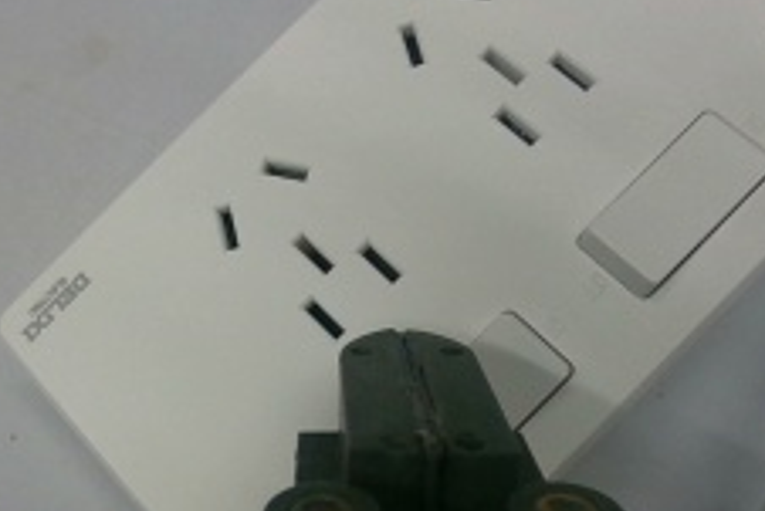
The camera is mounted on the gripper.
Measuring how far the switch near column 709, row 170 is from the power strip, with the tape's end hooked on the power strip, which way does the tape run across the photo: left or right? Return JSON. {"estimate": "right"}
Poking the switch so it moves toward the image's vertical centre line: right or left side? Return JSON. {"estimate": "right"}
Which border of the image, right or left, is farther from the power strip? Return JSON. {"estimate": "left"}
